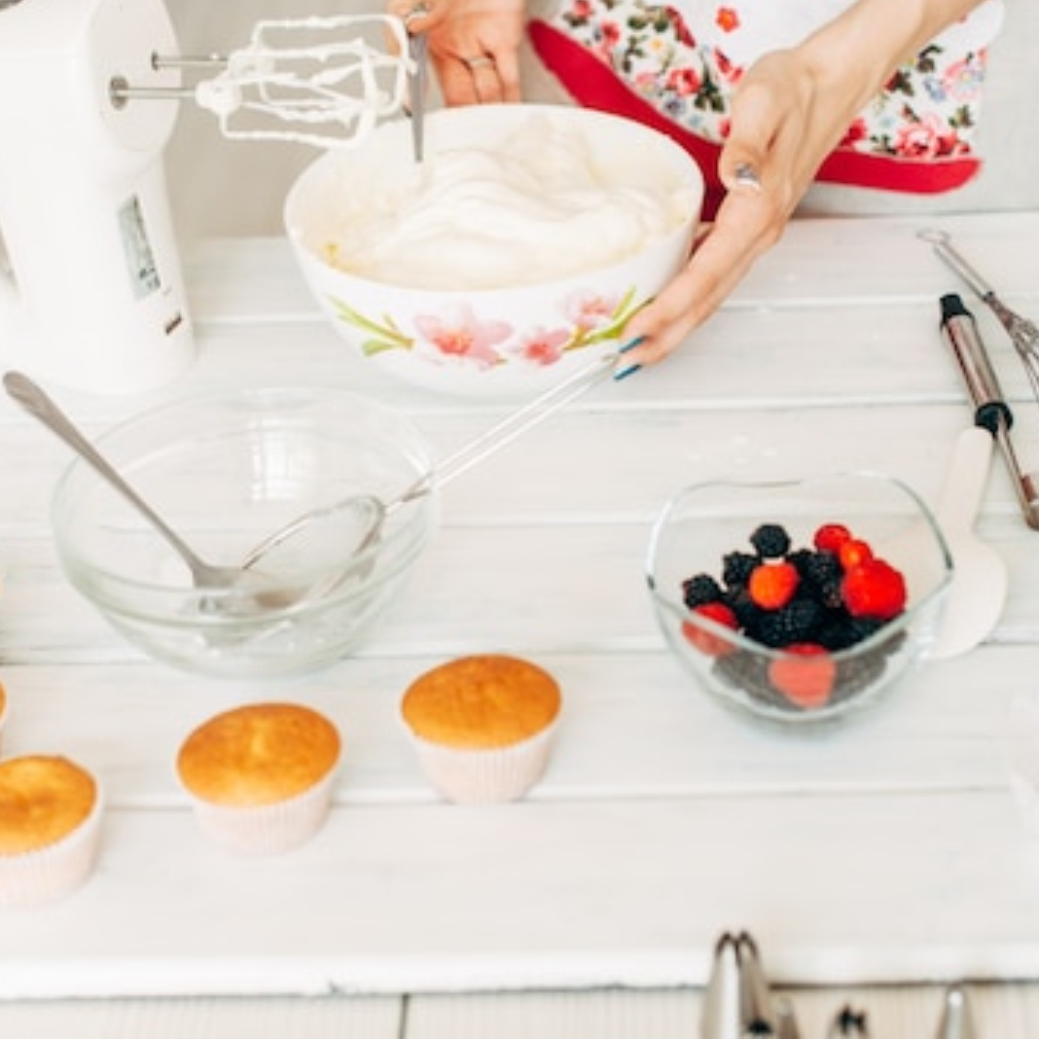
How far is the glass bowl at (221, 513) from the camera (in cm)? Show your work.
Edge pixels: (49, 521), (437, 521)
True size ≈ 24.3 cm
Size in the image = 437 − 49 = 388 px
Focal length ≈ 2100 px
Depth = focal length × true size / size in the image = 2100 × 24.3 / 388 = 131.5 cm
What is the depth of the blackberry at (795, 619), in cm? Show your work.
Edge pixels: (765, 619), (823, 619)
True size ≈ 3.1 cm
Size in the image = 823 − 765 = 58 px
Depth = focal length × true size / size in the image = 2100 × 3.1 / 58 = 112.2 cm
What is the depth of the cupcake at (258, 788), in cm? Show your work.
Edge pixels: (174, 763), (341, 763)
True size ≈ 8.8 cm
Size in the image = 341 − 174 = 167 px
Depth = focal length × true size / size in the image = 2100 × 8.8 / 167 = 110.7 cm
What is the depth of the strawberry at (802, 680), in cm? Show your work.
Edge pixels: (769, 676), (836, 676)
True size ≈ 3.6 cm
Size in the image = 836 − 769 = 67 px
Depth = focal length × true size / size in the image = 2100 × 3.6 / 67 = 112.8 cm
